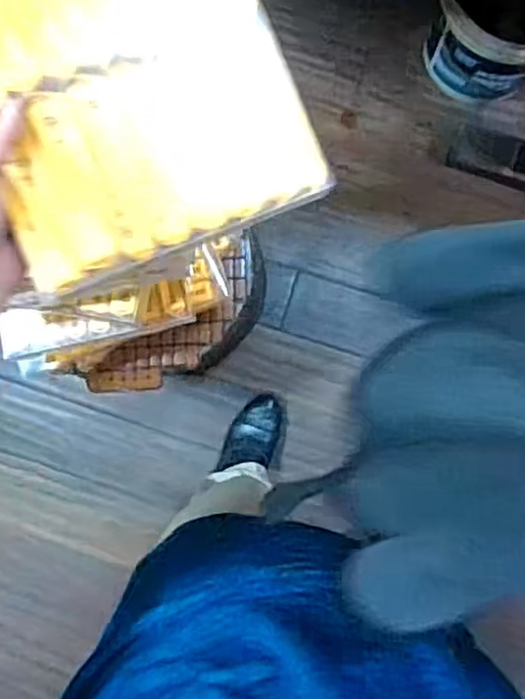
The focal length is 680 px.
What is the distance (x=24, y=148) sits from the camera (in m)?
0.450

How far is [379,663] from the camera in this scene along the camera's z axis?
1.188 feet

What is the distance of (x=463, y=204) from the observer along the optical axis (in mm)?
1458

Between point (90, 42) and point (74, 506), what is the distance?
107.5 cm

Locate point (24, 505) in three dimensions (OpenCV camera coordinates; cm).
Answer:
(-44.1, 28.0, 134.3)

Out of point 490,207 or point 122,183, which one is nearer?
point 122,183

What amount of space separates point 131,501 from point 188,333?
1.826 feet

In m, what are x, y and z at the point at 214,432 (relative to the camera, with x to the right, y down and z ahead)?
(-0.095, 0.157, 1.415)

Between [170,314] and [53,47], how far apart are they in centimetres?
39.4

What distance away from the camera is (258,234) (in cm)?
132.7

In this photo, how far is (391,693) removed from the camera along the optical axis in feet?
1.130

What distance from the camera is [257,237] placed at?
1326mm

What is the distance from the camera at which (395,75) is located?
1376 millimetres

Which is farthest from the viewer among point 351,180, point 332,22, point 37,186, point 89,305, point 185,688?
point 351,180

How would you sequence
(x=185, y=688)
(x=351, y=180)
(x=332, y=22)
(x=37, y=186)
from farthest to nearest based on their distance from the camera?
(x=351, y=180), (x=332, y=22), (x=37, y=186), (x=185, y=688)

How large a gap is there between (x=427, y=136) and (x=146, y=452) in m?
0.889

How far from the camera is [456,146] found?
140.5 cm

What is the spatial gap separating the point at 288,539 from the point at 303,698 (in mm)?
198

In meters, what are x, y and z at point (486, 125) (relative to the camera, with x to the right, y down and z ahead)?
(0.471, -0.471, 1.360)

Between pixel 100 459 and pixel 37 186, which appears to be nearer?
pixel 37 186

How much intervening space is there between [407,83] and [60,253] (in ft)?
3.702

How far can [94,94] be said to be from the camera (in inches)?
18.02

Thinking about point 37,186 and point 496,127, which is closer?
point 37,186
